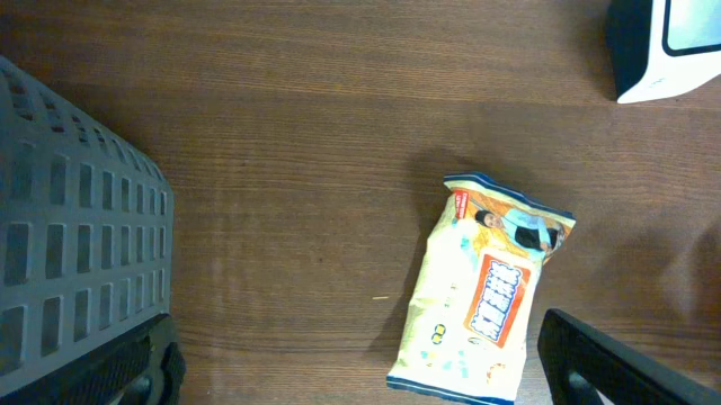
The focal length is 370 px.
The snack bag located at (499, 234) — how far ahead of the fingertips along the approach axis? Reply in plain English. 22cm.
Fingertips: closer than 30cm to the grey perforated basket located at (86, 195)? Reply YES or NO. YES
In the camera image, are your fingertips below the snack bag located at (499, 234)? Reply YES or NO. YES.
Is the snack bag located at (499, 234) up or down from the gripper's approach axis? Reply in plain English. It's down in the gripper's frame.
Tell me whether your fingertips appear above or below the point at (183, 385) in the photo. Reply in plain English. The fingertips appear above the point at (183, 385) in the photo.
